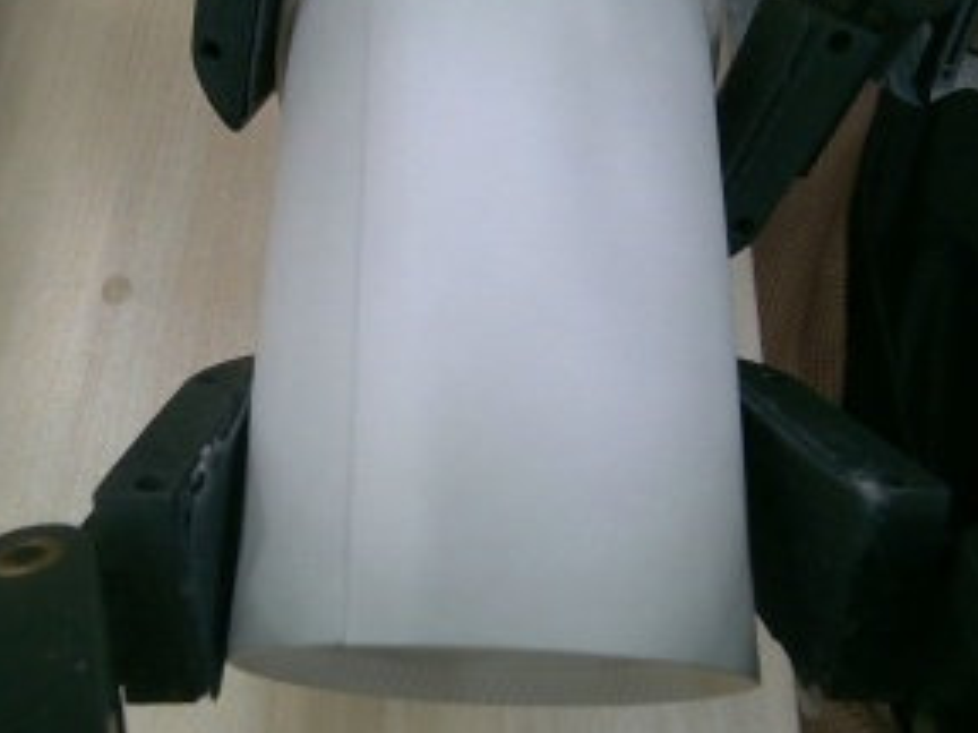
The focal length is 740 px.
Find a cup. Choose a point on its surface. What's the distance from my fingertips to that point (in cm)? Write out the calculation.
Where the fingertips would meet: at (477, 408), depth ~ 11.4 cm
Cup: at (490, 324), depth ~ 6.5 cm
Forward = object depth - fingertip depth = 6.5 - 11.4 = -4.9 cm
Right of the fingertips ~ -0.3 cm
Down from the fingertips ~ -1.1 cm
Straight-line distance = sqrt(forward**2 + right**2 + down**2) = sqrt((-4.9)**2 + (-0.3)**2 + (-1.1)**2) = 5.0 cm
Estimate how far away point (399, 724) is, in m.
0.139
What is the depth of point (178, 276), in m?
0.162
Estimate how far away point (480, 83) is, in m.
0.071
